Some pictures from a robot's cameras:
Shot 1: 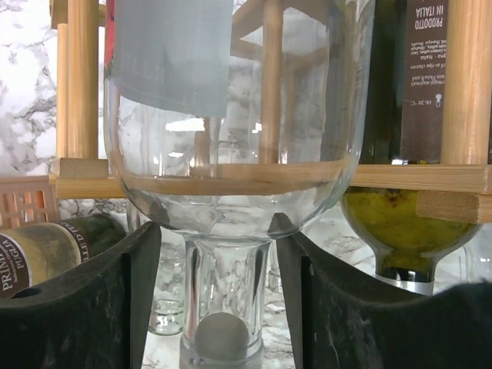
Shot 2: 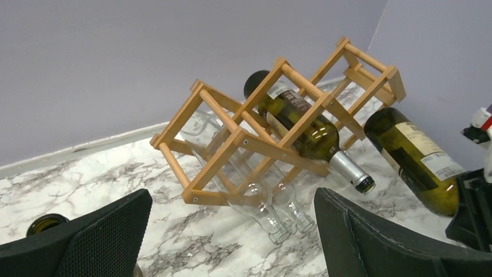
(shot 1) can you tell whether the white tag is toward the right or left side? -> left
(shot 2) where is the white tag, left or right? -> right
